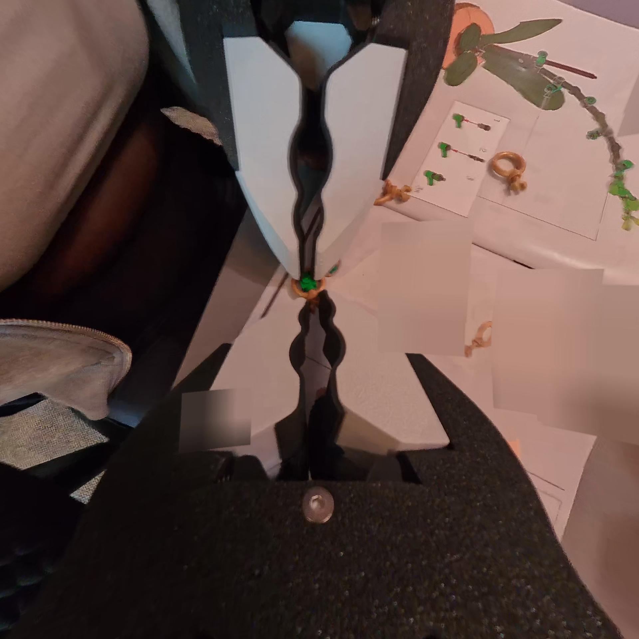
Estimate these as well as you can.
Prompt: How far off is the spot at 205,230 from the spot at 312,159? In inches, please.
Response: About 6.1 in.

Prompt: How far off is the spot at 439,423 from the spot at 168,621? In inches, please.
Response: About 2.4 in.

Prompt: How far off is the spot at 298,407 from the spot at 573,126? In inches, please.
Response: About 9.3 in.

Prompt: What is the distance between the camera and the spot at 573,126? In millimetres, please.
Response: Somewhere near 166 mm.

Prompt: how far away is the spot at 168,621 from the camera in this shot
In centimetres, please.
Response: The camera is 3.7 cm from the spot at 168,621.

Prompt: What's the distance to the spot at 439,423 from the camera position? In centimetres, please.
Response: I'd estimate 6.8 cm.

